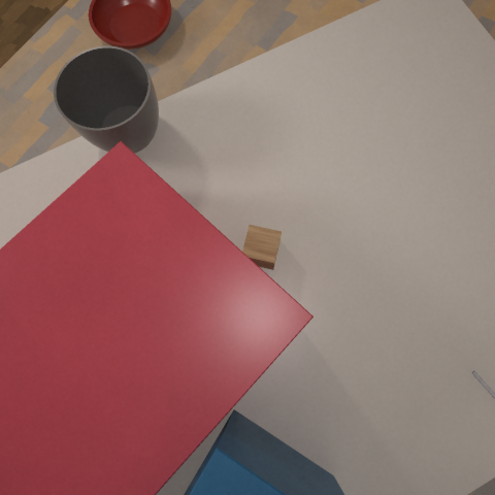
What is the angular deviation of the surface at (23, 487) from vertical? 90 degrees
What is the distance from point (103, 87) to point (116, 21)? 10cm
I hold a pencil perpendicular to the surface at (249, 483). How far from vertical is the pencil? 0 degrees
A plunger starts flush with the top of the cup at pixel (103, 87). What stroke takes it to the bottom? 6cm
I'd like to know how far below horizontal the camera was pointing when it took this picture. 76 degrees
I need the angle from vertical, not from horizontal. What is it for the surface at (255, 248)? 90 degrees
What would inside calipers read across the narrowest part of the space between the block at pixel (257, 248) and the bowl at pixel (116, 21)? 22cm
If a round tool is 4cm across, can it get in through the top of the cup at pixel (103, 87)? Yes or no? yes
